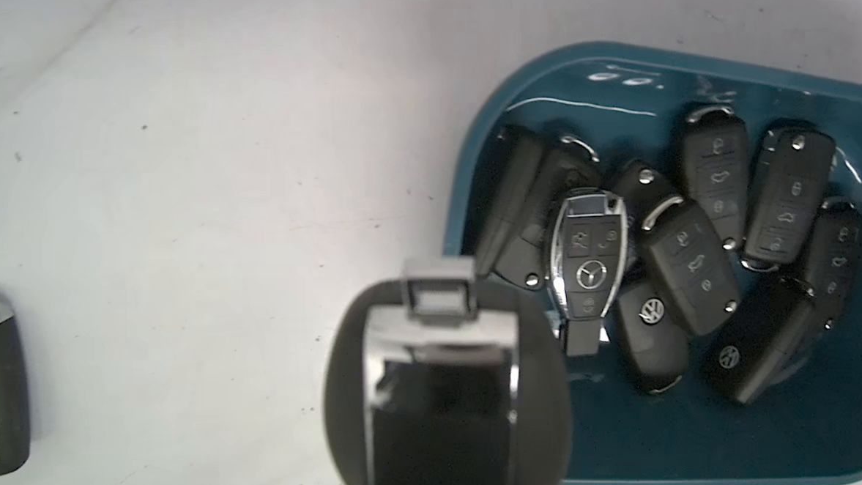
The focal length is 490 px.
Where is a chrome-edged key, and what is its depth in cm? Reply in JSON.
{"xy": [586, 254], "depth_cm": 21.6}
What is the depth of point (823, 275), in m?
0.250
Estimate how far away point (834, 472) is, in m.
0.231
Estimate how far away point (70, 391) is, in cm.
22.7
